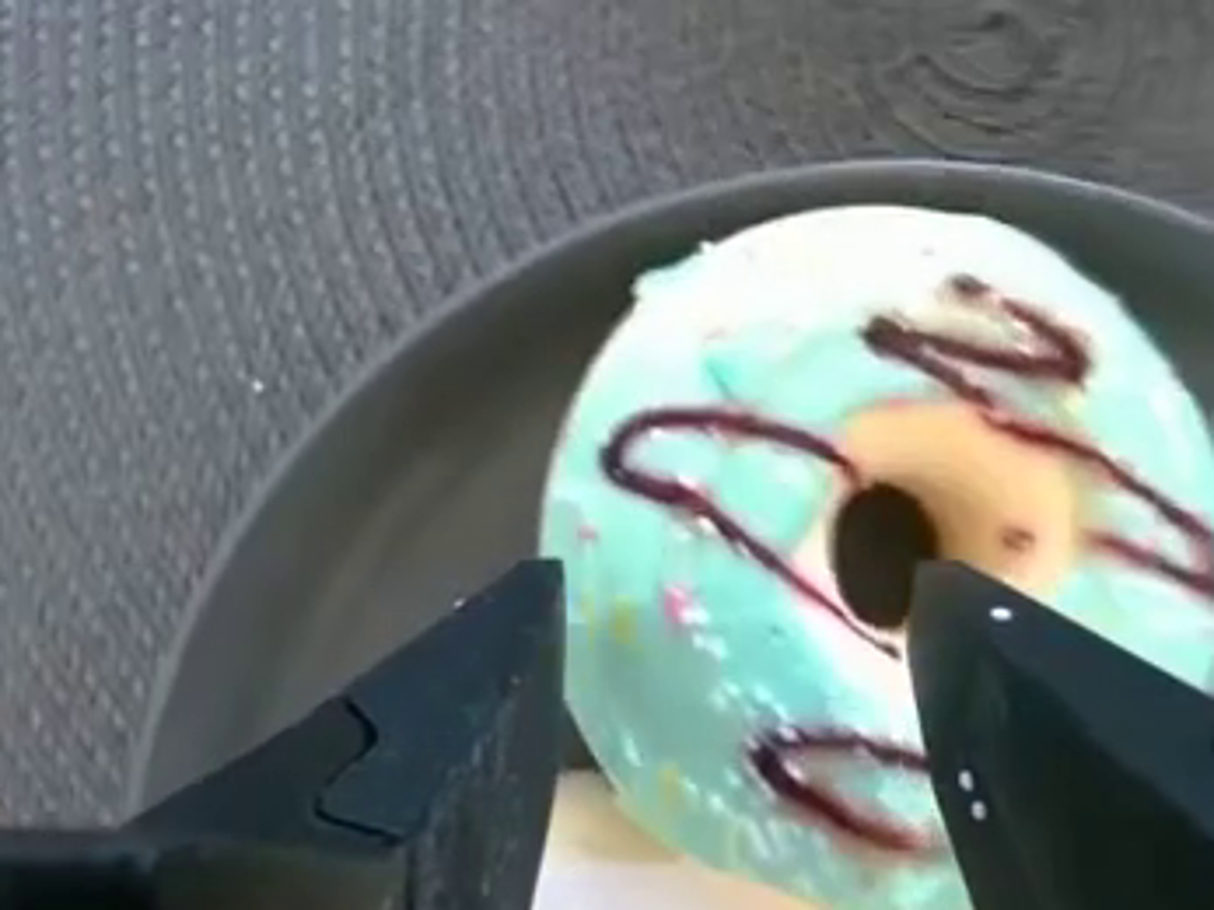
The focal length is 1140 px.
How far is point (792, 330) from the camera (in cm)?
12.8
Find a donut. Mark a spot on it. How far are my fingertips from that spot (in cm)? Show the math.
Where the fingertips would meet: pixel (710, 615), depth ≈ 11.0 cm
Donut: pixel (879, 400), depth ≈ 12.7 cm
Forward = object depth - fingertip depth = 12.7 - 11.0 = 1.7 cm
Right of the fingertips ≈ 2.1 cm
Down from the fingertips ≈ -2.1 cm
Total distance = √(forward² + right² + down²) = √(1.7² + 2.1² + (-2.1)²) = 3.4 cm
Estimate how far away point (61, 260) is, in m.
0.171
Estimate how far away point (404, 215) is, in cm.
16.9
